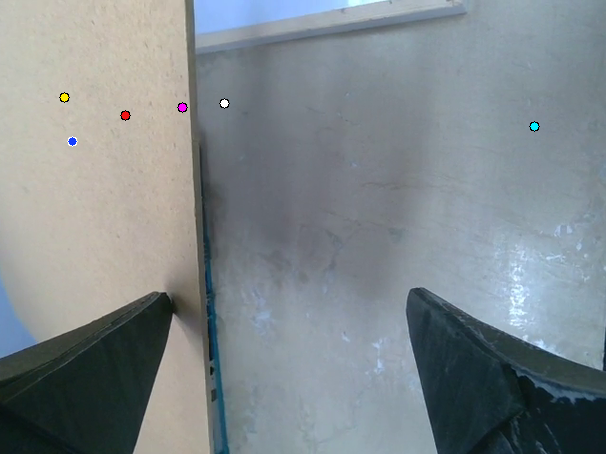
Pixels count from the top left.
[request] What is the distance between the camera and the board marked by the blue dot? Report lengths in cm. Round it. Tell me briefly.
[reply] Its depth is about 16 centimeters.
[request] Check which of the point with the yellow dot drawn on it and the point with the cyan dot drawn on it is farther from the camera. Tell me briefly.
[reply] The point with the cyan dot drawn on it lies farther out.
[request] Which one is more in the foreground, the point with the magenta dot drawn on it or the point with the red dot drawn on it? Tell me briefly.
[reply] The closer one is the point with the magenta dot drawn on it.
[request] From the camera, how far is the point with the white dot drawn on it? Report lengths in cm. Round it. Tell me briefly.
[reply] Estimated at 51 centimeters.
